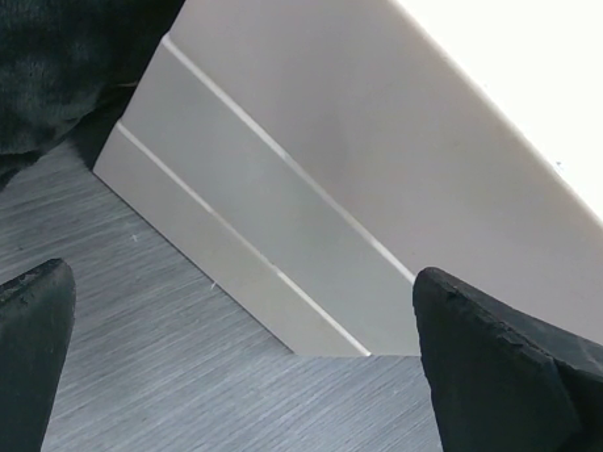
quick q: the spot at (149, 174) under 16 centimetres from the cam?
no
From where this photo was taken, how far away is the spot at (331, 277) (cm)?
I'd say 24.7 centimetres.
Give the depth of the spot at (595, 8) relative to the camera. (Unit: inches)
Approximately 6.4 inches.
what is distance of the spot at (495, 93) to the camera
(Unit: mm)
I'd say 133 millimetres.
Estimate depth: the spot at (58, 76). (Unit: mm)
Somewhere near 210 millimetres.
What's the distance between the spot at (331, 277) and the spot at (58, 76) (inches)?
Around 5.4 inches.
